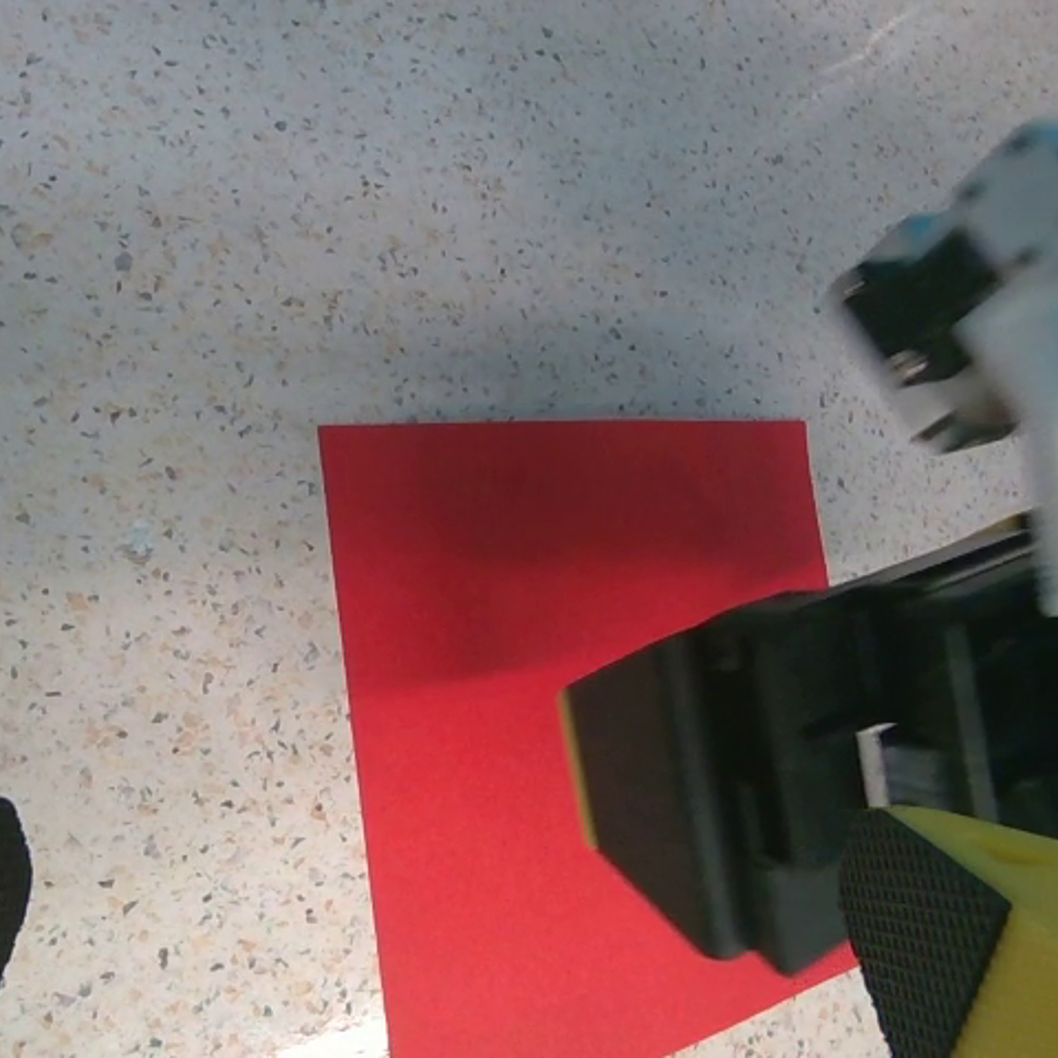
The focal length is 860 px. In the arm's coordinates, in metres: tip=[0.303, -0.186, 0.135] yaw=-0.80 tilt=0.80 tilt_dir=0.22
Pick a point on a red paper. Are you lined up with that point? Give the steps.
Red paper: pixel (512, 556)
Spot straight below the gripper: (185, 759)
Error right in the image ≈ 0.091 m
Error up in the image ≈ 0.055 m
Image right, in the arm's axes = (cos(yaw), sin(yaw)) = (cos(-0.80), sin(-0.80)) = (0.697, -0.717)
Image up, in the arm's axes = (-sin(yaw), cos(yaw)) = (0.717, 0.697)
Move = error right · image right + error up · image up = 0.091 · (0.697, -0.717) + 0.055 · (0.717, 0.697) = (0.103, -0.027) m
Target = tip + move = (0.303, -0.186) + (0.103, -0.027) = (0.406, -0.213) m
Length of the move = √(0.103² + (-0.027)²) = 0.106 m
Lined up (within 0.02 m)? 0.106 ≥ 0.02, so no
